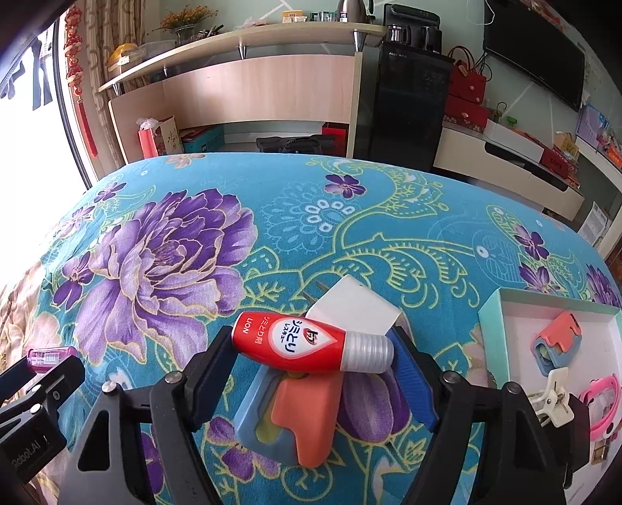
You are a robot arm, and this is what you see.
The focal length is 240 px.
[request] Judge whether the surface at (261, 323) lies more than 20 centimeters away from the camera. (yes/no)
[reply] No
